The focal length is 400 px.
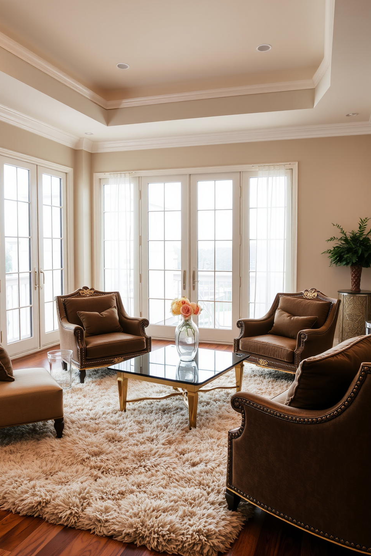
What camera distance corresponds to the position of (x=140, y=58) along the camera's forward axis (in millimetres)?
4194

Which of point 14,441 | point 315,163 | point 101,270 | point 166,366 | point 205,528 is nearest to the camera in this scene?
point 205,528

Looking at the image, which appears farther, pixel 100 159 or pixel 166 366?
pixel 100 159

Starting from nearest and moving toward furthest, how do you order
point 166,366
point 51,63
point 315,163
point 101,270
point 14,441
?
point 14,441 → point 166,366 → point 51,63 → point 315,163 → point 101,270

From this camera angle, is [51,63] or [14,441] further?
[51,63]

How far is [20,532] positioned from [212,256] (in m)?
4.34

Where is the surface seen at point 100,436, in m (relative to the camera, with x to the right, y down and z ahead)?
(-0.59, 1.11, 2.76)

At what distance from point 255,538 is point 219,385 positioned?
6.26ft

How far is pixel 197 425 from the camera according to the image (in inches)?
117

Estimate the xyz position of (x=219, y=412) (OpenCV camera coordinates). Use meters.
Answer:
(0.27, 1.09, 3.19)

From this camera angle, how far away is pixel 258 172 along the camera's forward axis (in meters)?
5.41

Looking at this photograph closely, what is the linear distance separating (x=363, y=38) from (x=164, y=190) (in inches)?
134

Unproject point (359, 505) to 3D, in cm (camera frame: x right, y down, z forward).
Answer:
(67, 88, 153)

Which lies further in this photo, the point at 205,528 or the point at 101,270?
the point at 101,270

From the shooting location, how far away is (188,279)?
5852 mm

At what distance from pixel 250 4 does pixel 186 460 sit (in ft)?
11.6

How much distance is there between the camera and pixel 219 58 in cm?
417

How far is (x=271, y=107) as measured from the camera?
4.65 m

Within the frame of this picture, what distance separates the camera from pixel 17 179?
494 centimetres

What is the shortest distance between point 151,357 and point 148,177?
10.8 ft

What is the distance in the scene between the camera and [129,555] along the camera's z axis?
173cm

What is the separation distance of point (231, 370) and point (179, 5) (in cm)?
344

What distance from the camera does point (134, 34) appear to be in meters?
3.76
